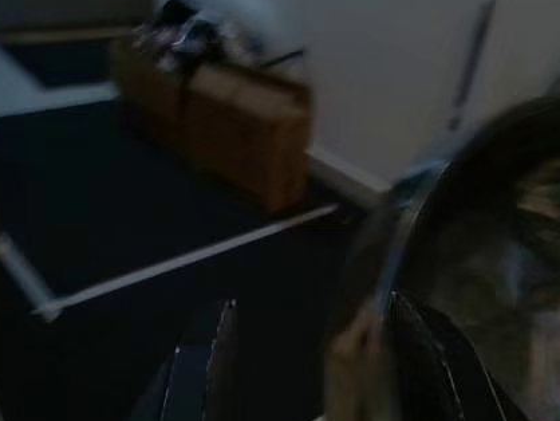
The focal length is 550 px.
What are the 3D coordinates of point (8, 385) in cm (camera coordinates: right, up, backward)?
(-49.1, -31.6, -96.2)

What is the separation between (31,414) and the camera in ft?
3.012

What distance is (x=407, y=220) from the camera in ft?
0.379

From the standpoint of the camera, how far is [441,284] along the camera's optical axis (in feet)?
0.543

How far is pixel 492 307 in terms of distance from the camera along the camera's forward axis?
17.6 centimetres

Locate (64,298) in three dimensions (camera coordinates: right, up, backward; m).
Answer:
(-0.467, -0.191, -1.173)

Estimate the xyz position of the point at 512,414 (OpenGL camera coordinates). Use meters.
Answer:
(0.033, -0.029, -0.076)

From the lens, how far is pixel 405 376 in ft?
0.313

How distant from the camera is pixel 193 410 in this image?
0.076 meters

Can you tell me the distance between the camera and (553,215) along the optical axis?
182 mm

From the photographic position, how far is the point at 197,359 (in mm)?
89

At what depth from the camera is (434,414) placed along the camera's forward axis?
0.081 meters
